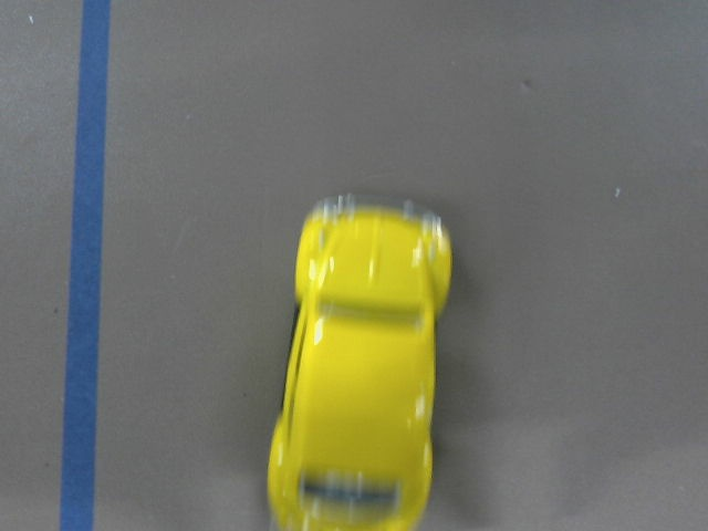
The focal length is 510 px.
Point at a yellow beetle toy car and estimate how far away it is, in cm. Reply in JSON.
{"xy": [350, 467], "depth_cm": 13.9}
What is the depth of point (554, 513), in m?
0.170
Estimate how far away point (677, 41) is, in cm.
21.2
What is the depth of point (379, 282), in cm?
15.5
